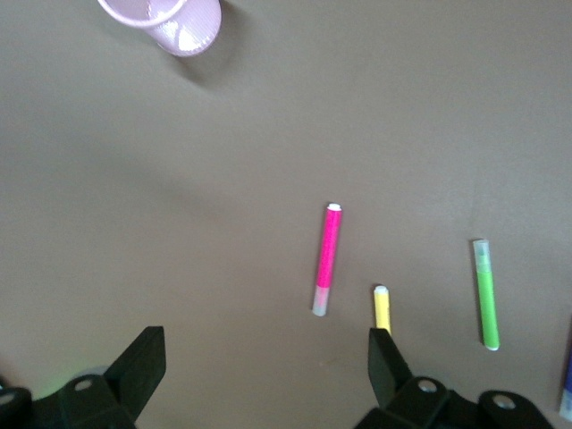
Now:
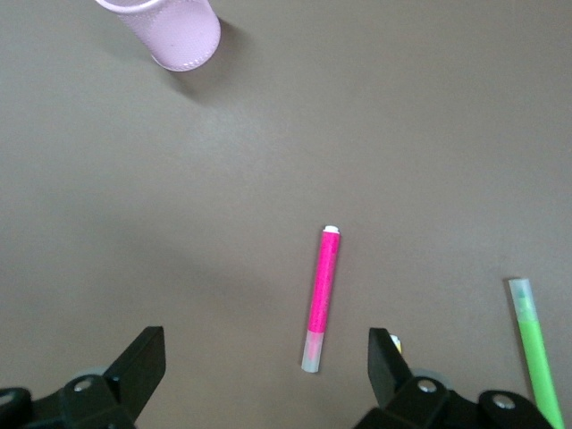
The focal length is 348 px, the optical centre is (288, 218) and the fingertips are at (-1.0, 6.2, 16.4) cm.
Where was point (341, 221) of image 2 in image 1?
[342, 197]
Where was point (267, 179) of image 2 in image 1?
[276, 161]
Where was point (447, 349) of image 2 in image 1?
[423, 295]
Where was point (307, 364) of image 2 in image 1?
[317, 310]
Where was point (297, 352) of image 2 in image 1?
[308, 300]
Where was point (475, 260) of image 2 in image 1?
[448, 226]
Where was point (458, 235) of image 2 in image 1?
[437, 206]
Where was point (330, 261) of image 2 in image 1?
[334, 233]
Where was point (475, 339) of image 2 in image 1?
[444, 287]
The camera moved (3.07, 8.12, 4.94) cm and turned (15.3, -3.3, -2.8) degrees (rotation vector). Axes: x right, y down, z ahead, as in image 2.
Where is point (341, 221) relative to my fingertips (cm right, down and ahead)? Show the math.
Same point in image 1: (342, 197)
Lens distortion: small
Without the rotation = (342, 197) rotated by (-15.3, 3.3, 2.8) degrees = (363, 295)
Disparity in y = 295 − 221 = 74 px
Pixels from centre = 295 − 218 = 77 px
Depth = (focal length × move down − pixels from centre × move ahead) / disparity = (348 × 8.12 − 77 × 4.94) / 74 = (2825.76 − 380.38) / 74 = 2445.38 / 74 = 33.0 cm
Right of the camera = (x − centre x) × depth / focal length = (341 − 288) × 33.0 / 348 = 5.0 cm
Down from the camera = (y − centre y) × depth / focal length = (221 − 218) × 33.0 / 348 = 0.3 cm
From the fingertips = (right, down, depth) − fingertips = (5.0, 0.3, 33.0) − (-1.0, 6.2, 16.4) = (6.0, -5.9, 16.6) cm
Between the fingers? no
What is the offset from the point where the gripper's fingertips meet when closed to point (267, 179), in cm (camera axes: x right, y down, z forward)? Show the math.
Same point in image 1: (276, 161)
Lens distortion: small
Without the rotation = (276, 161) rotated by (-15.3, 3.3, 2.8) degrees = (297, 255)
Disparity in y = 255 − 179 = 76 px
Pixels from centre = 255 − 218 = 37 px
Depth = (focal length × move down − pixels from centre × move ahead) / disparity = (348 × 8.12 − 37 × 4.94) / 76 = (2825.76 − 182.78) / 76 = 2642.98 / 76 = 34.8 cm
Right of the camera = (x − centre x) × depth / focal length = (267 − 288) × 34.8 / 348 = -2.1 cm
Down from the camera = (y − centre y) × depth / focal length = (179 − 218) × 34.8 / 348 = -3.9 cm
From the fingertips = (right, down, depth) − fingertips = (-2.1, -3.9, 34.8) − (-1.0, 6.2, 16.4) = (-1.1, -10.1, 18.4) cm
Between the fingers? no
